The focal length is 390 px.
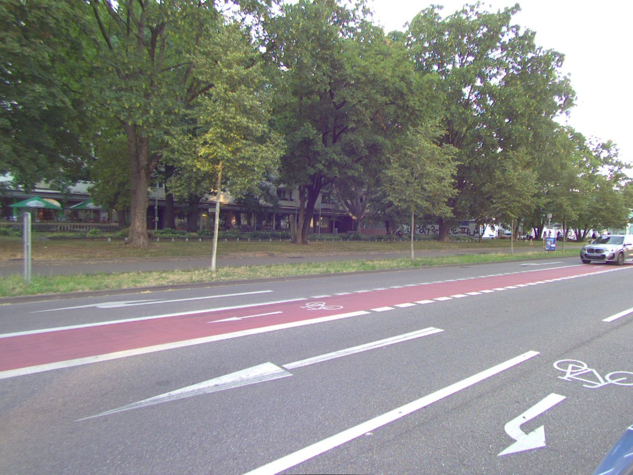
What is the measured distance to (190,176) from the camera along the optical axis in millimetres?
12696

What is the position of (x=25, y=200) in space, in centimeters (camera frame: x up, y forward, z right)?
(320, 3573, -2606)

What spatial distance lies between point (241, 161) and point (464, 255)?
53.0 ft

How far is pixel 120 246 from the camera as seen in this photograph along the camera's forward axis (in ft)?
56.9

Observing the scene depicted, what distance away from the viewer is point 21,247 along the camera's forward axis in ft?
48.5

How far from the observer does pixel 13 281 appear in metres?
9.67

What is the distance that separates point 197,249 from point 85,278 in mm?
7517

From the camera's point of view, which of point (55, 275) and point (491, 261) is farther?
point (491, 261)

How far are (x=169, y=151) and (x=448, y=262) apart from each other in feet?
42.3

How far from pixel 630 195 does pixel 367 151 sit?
1597 inches

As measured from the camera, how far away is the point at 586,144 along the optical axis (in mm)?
50946

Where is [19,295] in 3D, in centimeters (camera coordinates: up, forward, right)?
(-117, 841, -623)

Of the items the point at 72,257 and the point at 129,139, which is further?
the point at 129,139

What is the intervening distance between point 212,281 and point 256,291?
1.84 metres

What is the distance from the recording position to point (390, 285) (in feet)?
35.6

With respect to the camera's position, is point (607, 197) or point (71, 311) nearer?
point (71, 311)

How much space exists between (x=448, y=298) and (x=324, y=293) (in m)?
2.89

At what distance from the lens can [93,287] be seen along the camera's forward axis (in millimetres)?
9365

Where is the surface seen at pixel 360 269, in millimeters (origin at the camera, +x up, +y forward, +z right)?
(-1147, 14675, 1648)

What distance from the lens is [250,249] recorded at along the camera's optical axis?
19.6 metres

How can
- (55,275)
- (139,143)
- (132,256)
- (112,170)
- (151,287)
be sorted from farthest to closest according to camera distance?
(112,170), (139,143), (132,256), (55,275), (151,287)

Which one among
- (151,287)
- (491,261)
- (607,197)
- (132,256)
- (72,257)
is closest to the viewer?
(151,287)

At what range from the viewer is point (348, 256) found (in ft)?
65.3
